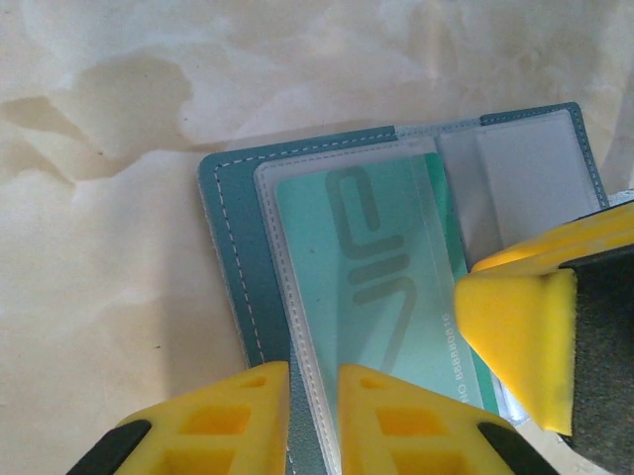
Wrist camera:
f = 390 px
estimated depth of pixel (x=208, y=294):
0.094 m
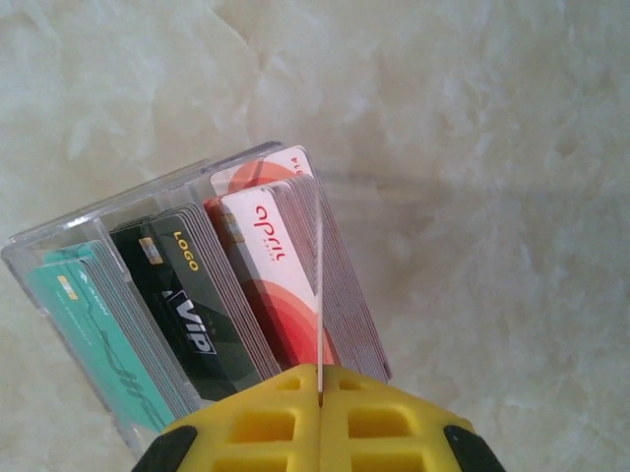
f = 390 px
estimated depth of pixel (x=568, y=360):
0.283 m
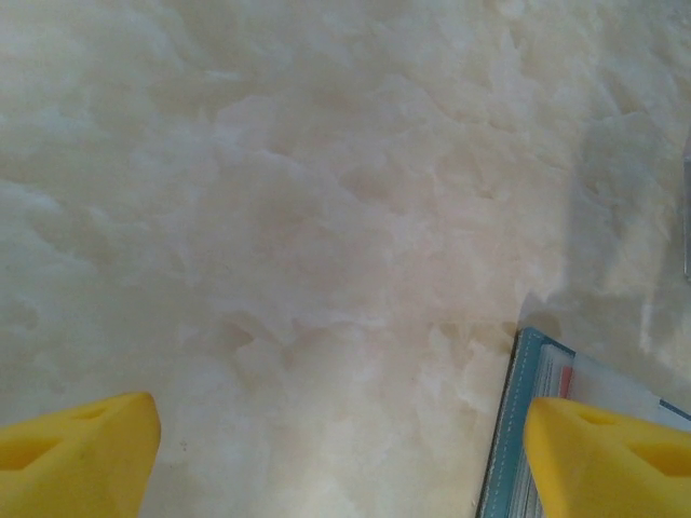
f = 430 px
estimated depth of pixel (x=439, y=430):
0.182 m
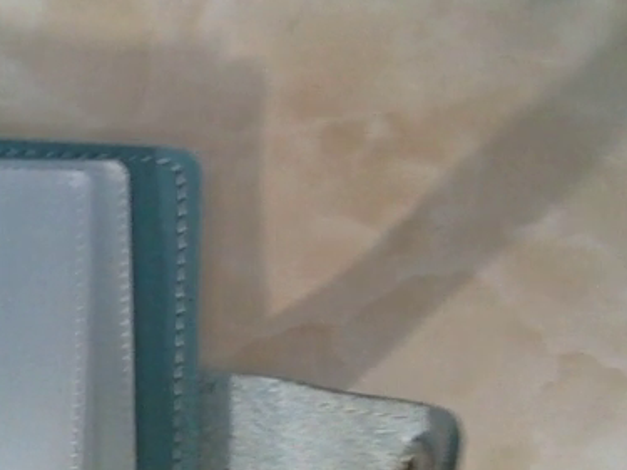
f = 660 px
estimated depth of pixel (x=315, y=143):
0.130 m
